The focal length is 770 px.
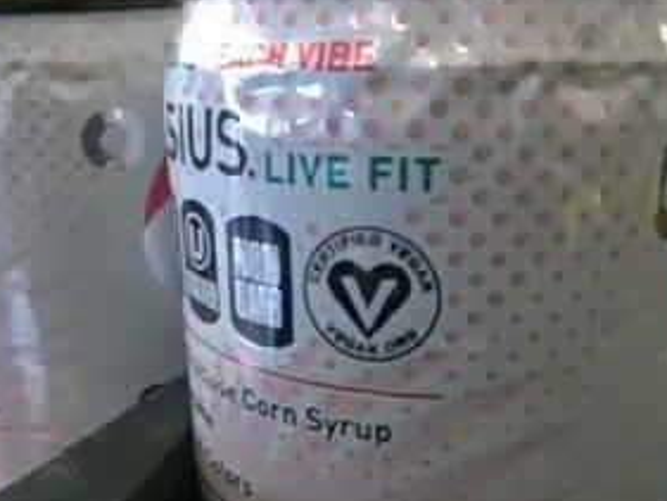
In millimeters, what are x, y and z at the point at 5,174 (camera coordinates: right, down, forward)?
(-41, -10, 98)

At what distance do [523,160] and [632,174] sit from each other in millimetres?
10

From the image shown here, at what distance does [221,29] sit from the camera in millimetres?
67

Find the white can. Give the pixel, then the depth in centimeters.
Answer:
[426, 312], 6.2 centimeters

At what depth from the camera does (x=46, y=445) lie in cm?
11.2

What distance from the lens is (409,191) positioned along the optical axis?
0.060 metres

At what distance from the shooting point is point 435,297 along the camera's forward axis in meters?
0.062

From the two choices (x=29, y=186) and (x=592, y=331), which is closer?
(x=592, y=331)

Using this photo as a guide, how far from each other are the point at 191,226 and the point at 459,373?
1.14 inches

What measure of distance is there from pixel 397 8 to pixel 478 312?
25 millimetres

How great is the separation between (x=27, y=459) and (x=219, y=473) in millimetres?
50

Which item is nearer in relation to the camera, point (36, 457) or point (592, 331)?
point (592, 331)

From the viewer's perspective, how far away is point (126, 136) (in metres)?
0.098

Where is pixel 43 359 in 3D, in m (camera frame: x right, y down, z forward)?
(-0.040, 0.015, 0.106)

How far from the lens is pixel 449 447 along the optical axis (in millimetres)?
66

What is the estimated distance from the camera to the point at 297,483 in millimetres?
70

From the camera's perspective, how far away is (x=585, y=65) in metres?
0.059
